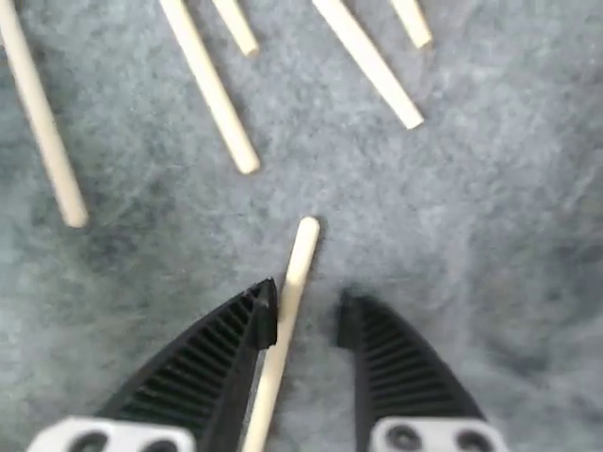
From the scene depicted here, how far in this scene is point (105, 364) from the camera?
13.7 centimetres

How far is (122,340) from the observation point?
0.14 metres

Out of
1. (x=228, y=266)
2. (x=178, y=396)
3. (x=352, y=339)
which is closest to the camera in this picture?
(x=178, y=396)

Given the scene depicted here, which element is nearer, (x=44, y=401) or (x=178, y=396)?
(x=178, y=396)

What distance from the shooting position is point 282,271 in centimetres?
12.7

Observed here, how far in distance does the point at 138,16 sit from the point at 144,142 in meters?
0.04

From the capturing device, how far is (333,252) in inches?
4.90

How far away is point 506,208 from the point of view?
11.7cm

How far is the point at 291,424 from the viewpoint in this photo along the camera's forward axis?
13.0 centimetres

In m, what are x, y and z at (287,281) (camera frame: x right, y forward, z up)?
(-0.002, 0.126, -0.018)

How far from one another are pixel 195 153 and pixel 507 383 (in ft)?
0.37

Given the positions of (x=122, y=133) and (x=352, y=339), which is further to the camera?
(x=122, y=133)

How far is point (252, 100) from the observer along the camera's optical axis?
125mm

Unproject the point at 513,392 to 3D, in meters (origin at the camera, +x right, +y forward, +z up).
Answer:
(0.061, 0.121, -0.048)

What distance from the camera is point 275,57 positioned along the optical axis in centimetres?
12.4

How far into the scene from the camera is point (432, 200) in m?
0.12

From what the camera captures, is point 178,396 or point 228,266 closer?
point 178,396

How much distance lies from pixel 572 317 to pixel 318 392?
7.4cm

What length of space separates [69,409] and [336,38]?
143 mm

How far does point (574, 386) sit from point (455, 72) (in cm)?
9.2

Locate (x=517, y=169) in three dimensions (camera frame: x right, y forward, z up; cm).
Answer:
(6.0, 11.6, 1.4)

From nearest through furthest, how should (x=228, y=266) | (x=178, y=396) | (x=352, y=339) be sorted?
(x=178, y=396), (x=352, y=339), (x=228, y=266)
